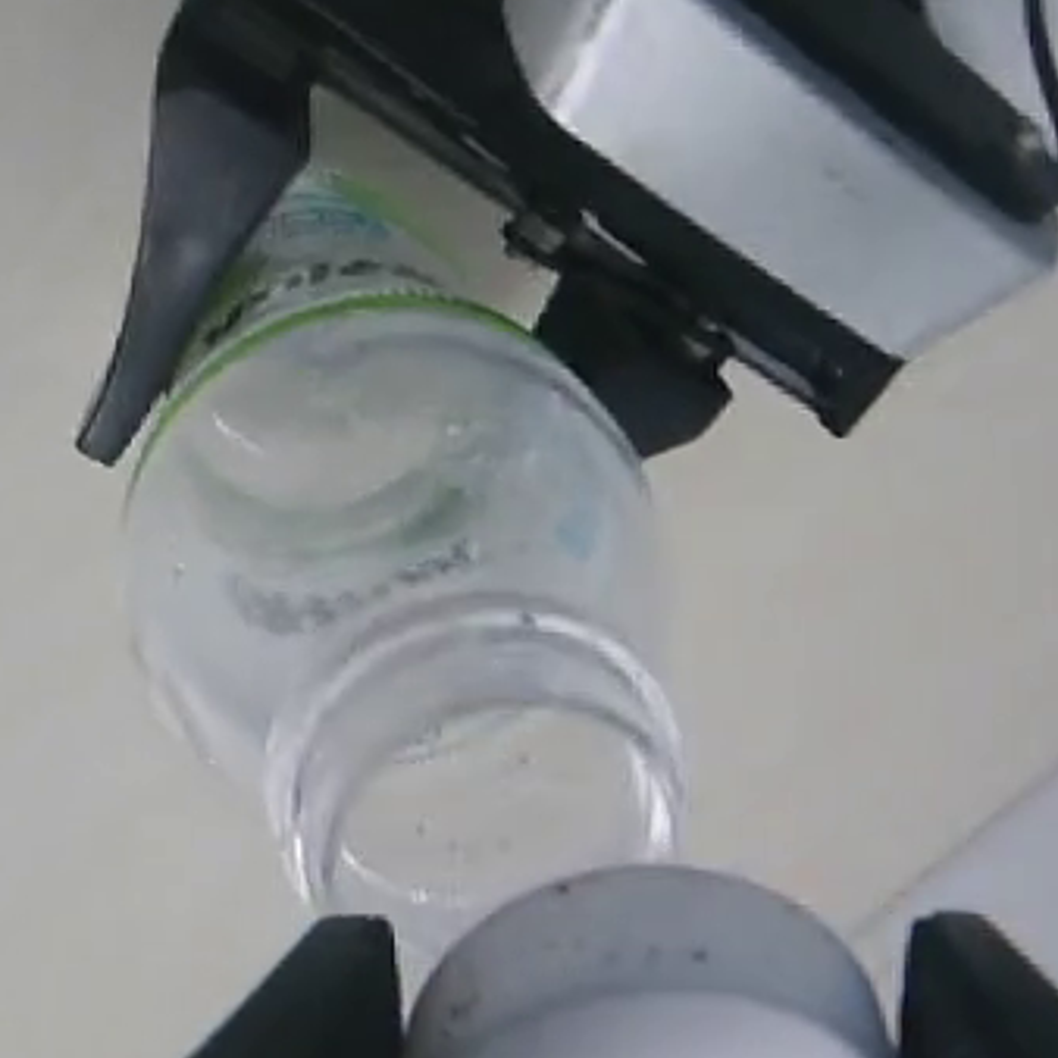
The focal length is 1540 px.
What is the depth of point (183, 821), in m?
0.390
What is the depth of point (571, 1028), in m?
0.098
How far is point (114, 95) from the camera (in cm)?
30.2
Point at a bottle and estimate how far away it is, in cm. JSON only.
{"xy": [395, 599], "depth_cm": 16.8}
